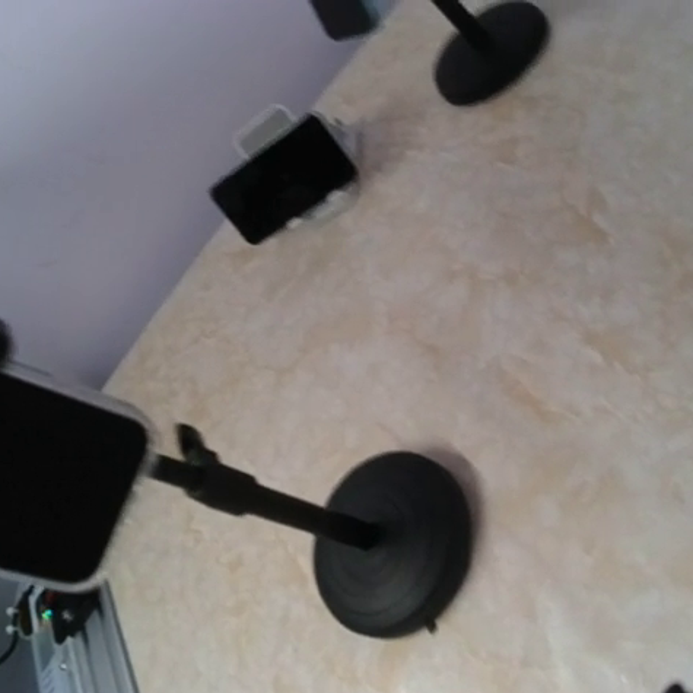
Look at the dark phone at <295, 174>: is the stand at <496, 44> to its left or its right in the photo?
Right.
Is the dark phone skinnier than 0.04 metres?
No.
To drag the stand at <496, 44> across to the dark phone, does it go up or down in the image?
Down.
